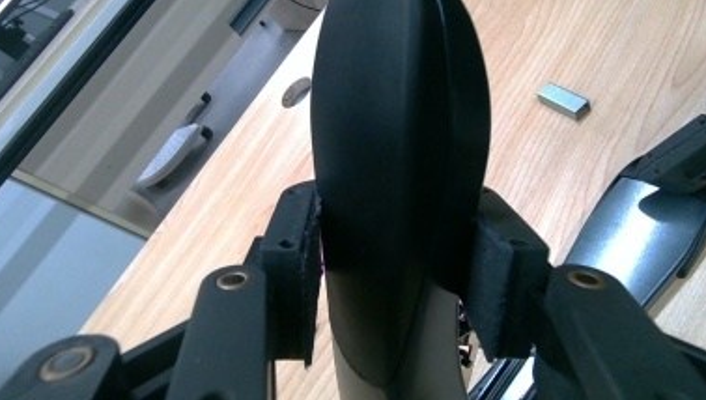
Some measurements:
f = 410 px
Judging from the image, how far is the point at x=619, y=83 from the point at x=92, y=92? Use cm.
~140.7 centimeters.
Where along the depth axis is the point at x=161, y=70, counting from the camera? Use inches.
~53.5 inches.
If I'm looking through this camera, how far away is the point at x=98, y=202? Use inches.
~52.8 inches.
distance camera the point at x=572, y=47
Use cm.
~31.5 centimeters.
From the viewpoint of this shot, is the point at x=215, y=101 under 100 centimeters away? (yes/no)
No.
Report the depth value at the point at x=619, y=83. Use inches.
~11.0 inches.
